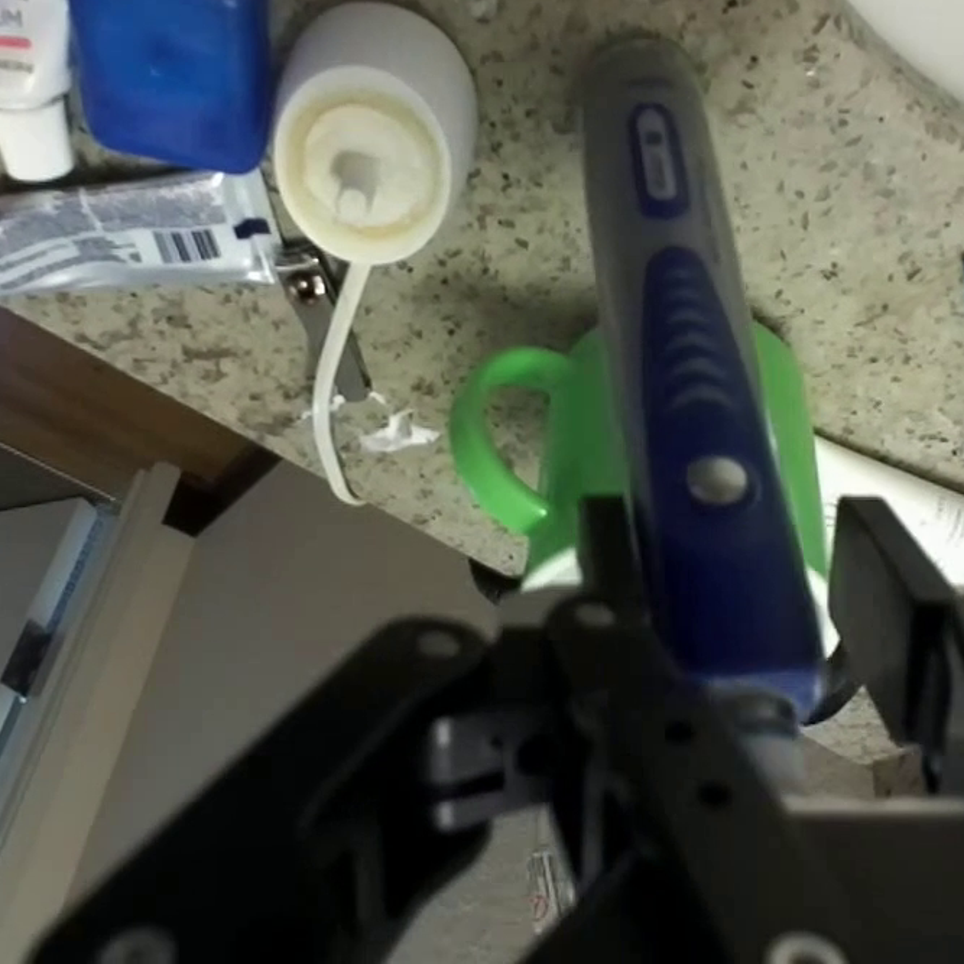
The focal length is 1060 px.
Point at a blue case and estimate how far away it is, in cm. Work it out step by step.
Pixel: (171, 52)
Edge pixels: (72, 49), (270, 49)
Apparent size = 270 - 72 = 198 px
Real size ≈ 4.3 cm
Distance = focal length × real size / apparent size = 1060 × 4.3 / 198 = 23.0 cm
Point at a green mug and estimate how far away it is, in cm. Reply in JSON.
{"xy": [583, 437], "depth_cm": 26.1}
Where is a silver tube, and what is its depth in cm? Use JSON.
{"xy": [100, 237], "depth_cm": 27.9}
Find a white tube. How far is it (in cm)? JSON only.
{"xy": [944, 525], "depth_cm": 33.2}
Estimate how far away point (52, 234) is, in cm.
27.5
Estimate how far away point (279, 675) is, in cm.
148.9
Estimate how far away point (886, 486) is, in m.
0.328
